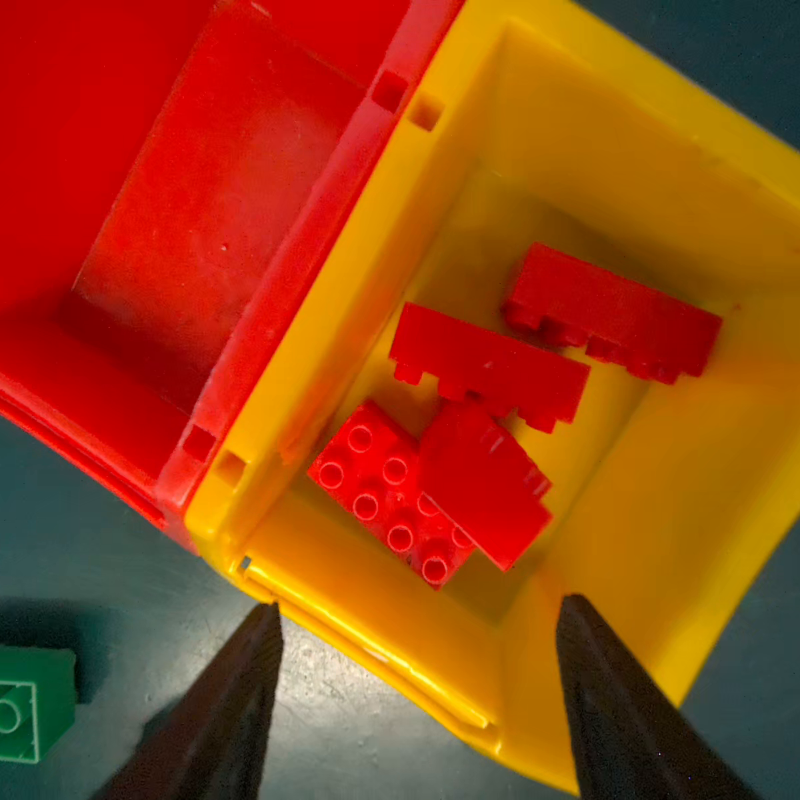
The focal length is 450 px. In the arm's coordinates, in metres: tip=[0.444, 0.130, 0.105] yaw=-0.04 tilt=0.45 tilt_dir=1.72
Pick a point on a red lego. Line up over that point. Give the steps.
Red lego: at (637, 329)
Spot straight below the gripper: (409, 525)
Offset right in the picture ≈ 0.072 m
Offset up in the picture ≈ 0.063 m
Picture right, in the arm's axes = (cos(yaw), sin(yaw)) = (cos(-0.04), sin(-0.04)) = (0.999, -0.040)
Picture up, in the arm's axes = (-sin(yaw), cos(yaw)) = (0.040, 0.999)
Move = offset right × picture right + offset up × picture up = 0.072 × (0.999, -0.040) + 0.063 × (0.040, 0.999) = (0.074, 0.060) m
New position = tip + move = (0.444, 0.130) + (0.074, 0.060) = (0.518, 0.190) m
Length of the move = √(0.074² + 0.060²) = 0.095 m
Lined up already (within 0.02 m)? 0.095 ≥ 0.02, so no
